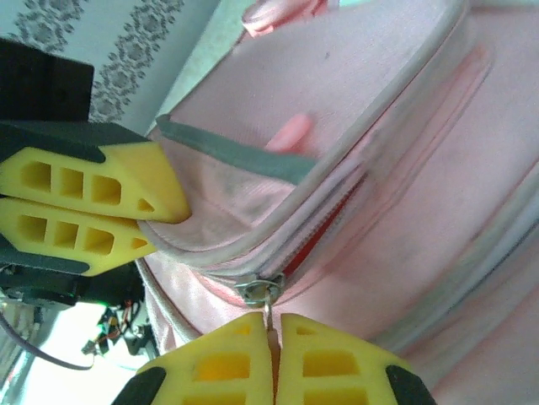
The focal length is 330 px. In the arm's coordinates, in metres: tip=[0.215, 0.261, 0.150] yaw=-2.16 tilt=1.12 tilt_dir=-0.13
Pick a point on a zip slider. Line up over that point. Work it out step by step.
Zip slider: at (258, 293)
Spot straight below the gripper: (441, 355)
Offset right in the picture: about -0.001 m
Offset up in the picture: about 0.010 m
Picture right, in the arm's axes = (cos(yaw), sin(yaw)) = (cos(-2.16), sin(-2.16)) = (-0.556, -0.831)
Picture up, in the arm's axes = (-sin(yaw), cos(yaw)) = (0.831, -0.556)
Move = offset right * picture right + offset up * picture up = -0.001 * (-0.556, -0.831) + 0.010 * (0.831, -0.556) = (0.009, -0.005) m
Target = tip + move = (0.215, 0.261) + (0.009, -0.005) = (0.224, 0.256) m
Length of the move = sqrt(0.009^2 + (-0.005)^2) = 0.010 m
Lined up before moving (within 0.02 m)? 0.010 < 0.02, so yes
